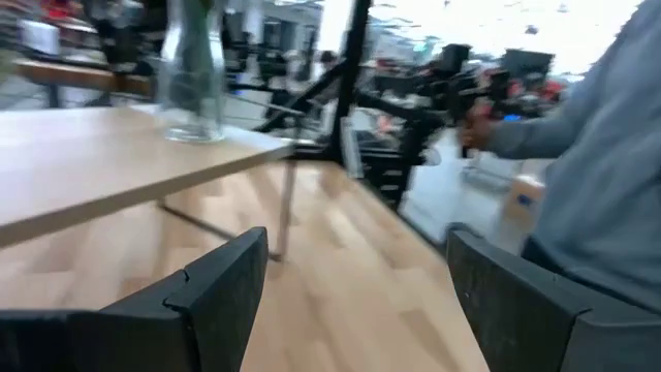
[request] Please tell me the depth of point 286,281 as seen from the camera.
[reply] 38.2 centimeters
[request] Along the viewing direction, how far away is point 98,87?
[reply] 154.5 centimeters
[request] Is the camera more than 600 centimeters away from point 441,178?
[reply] no
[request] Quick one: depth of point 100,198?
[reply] 18.3 centimeters
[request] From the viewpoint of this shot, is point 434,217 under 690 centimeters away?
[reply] yes
